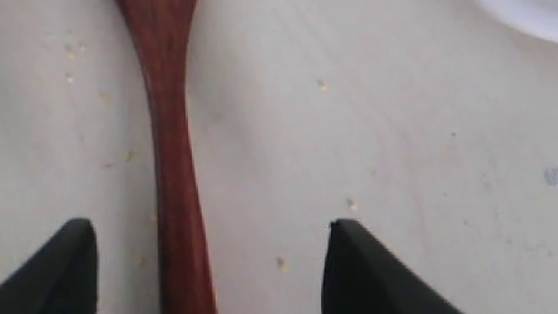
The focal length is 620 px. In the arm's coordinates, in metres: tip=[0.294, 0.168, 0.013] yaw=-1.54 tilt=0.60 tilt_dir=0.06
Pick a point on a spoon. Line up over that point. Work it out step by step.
Spoon: at (158, 60)
Where the gripper would land: (213, 261)
Error right in the picture ≈ -0.014 m
Error up in the picture ≈ 0.046 m
Picture right, in the arm's axes = (cos(yaw), sin(yaw)) = (cos(-1.54), sin(-1.54)) = (0.031, -1.000)
Picture up, in the arm's axes = (-sin(yaw), cos(yaw)) = (1.000, 0.031)
Move = error right × picture right + error up × picture up = -0.014 × (0.031, -1.000) + 0.046 × (1.000, 0.031) = (0.046, 0.015) m
Goal = tip + move = (0.294, 0.168) + (0.046, 0.015) = (0.340, 0.183) m
Distance to move = √(0.046² + 0.015²) = 0.048 m
Lined up before moving (within 0.02 m)? 0.048 ≥ 0.02, so no
